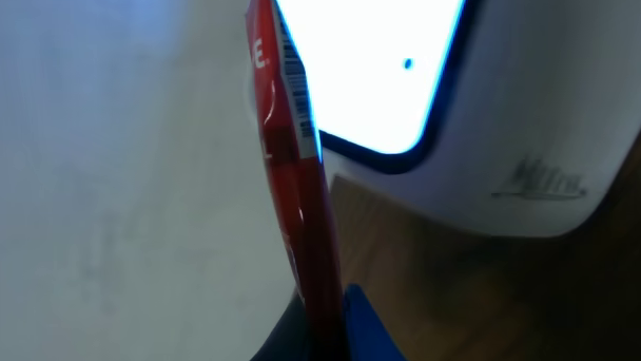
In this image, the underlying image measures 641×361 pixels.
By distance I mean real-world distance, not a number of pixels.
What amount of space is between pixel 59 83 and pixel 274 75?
158mm

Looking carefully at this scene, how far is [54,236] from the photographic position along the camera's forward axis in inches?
8.28

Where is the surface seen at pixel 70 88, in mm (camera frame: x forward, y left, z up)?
(173, 126, 47)

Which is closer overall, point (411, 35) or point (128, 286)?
point (411, 35)

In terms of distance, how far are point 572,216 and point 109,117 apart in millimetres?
218

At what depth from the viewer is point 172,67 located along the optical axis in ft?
0.608

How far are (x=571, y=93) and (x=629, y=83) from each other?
0.022 metres

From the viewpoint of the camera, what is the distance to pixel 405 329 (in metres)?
0.191

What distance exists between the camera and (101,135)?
7.50 inches

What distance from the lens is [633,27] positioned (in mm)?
88

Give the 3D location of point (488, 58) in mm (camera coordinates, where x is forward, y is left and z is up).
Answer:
(88, -44, 32)

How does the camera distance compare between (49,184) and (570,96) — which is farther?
(49,184)

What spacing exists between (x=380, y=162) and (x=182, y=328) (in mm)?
271

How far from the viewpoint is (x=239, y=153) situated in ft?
0.755

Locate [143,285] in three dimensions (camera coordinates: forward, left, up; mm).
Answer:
(257, 133, -79)

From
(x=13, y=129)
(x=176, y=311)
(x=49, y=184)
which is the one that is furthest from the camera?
(x=176, y=311)

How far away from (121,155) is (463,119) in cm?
18.8

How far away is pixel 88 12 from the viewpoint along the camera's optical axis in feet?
0.523

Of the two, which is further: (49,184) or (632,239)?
(49,184)

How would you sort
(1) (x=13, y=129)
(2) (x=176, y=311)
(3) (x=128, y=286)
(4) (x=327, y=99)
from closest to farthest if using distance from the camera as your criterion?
(4) (x=327, y=99), (1) (x=13, y=129), (3) (x=128, y=286), (2) (x=176, y=311)

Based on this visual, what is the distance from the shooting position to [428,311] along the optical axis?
0.581 ft

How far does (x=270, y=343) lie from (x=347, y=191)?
7.36 inches

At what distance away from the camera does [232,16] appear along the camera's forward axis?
0.183 metres
